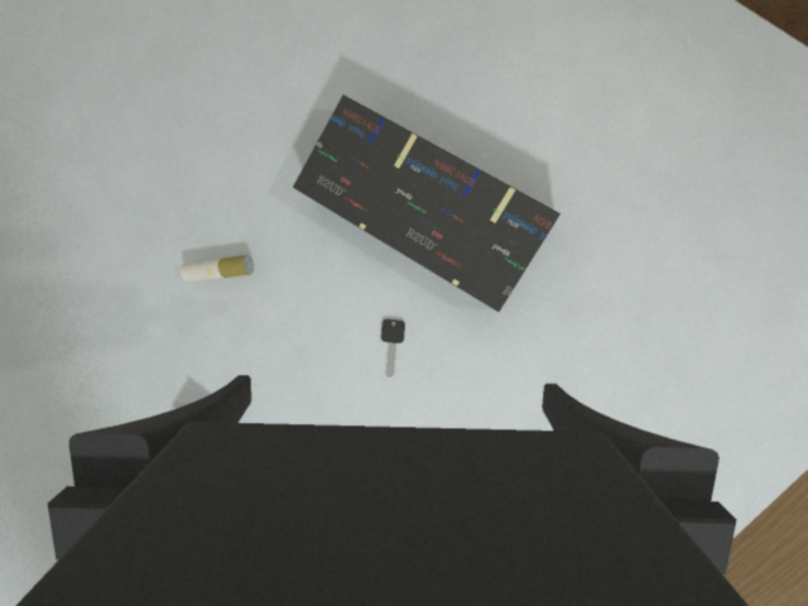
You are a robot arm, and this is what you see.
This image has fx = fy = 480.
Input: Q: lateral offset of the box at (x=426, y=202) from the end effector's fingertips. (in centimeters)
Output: Something like 1.9 cm right.
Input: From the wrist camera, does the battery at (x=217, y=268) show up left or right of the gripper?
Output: Left.
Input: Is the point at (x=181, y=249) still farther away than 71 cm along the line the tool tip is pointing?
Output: no
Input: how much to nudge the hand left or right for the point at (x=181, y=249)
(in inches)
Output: Close to 8.3 in left.
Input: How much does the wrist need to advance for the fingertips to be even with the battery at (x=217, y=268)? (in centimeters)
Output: Approx. 29.1 cm.
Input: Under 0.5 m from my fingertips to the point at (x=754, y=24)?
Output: yes
